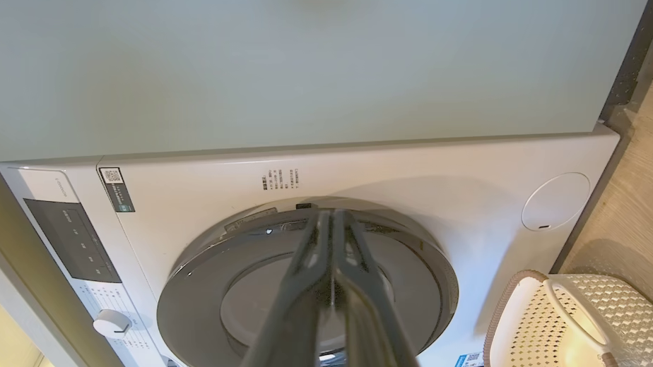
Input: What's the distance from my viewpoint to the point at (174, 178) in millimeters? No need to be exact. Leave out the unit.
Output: 412
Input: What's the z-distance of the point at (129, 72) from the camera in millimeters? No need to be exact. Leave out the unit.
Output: 342
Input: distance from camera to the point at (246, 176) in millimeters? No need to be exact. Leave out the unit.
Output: 426
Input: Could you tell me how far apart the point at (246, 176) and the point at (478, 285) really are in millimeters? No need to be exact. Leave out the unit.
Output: 451
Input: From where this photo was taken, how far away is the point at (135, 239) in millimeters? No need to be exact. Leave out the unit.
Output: 452
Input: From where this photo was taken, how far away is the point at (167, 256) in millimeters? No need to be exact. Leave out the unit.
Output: 479
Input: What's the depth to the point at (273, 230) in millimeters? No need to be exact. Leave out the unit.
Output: 431
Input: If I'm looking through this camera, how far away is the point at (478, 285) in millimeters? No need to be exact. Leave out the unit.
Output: 608
